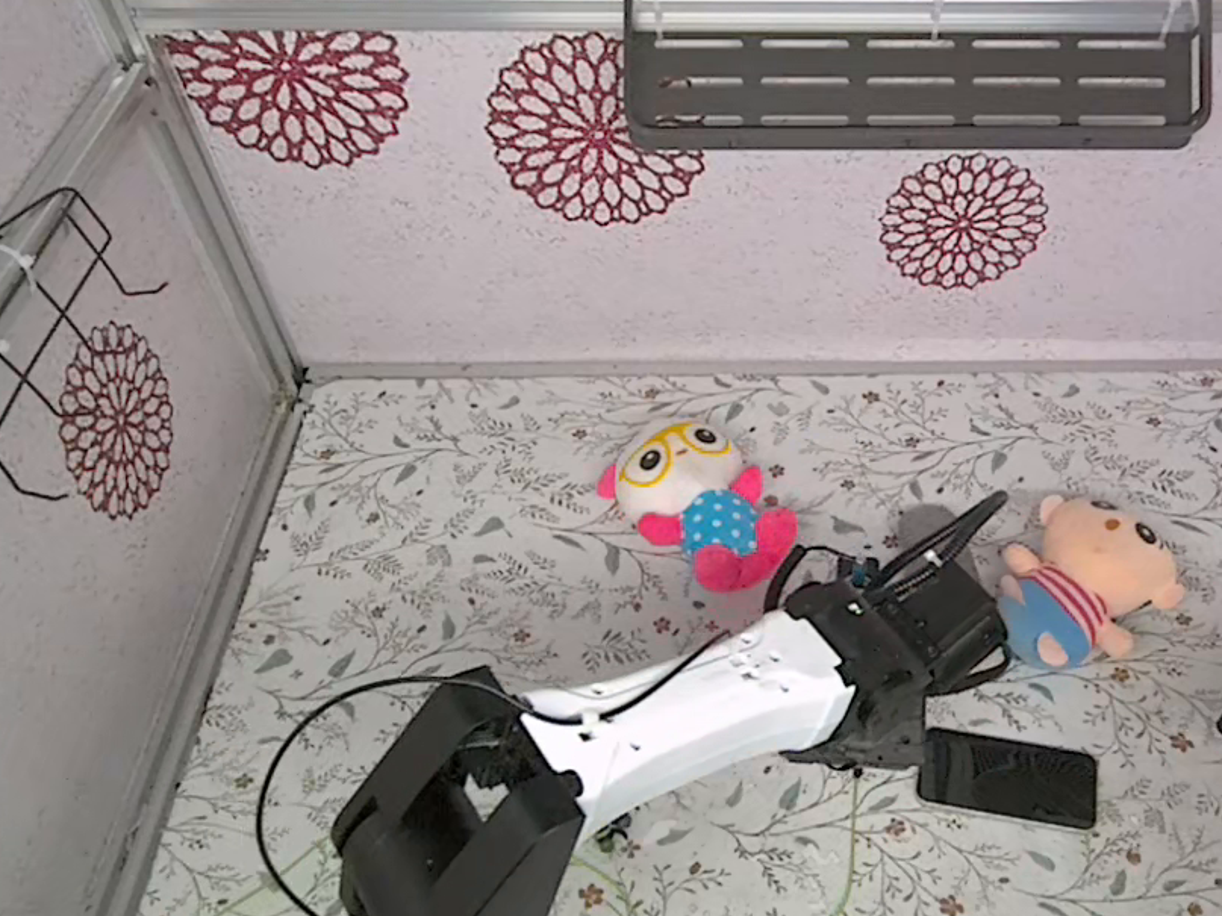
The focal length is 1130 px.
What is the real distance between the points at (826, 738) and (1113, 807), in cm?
41.8
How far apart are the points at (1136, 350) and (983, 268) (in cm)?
22.0
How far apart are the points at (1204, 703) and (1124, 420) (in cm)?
33.6
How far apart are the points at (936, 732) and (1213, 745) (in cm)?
23.5
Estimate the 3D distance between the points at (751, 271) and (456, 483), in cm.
37.7
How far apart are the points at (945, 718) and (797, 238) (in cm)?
50.3
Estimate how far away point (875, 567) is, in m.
0.812
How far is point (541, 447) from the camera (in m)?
1.172
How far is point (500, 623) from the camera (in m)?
1.036
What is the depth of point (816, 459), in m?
1.162
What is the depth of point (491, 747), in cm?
52.4
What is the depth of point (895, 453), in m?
1.172
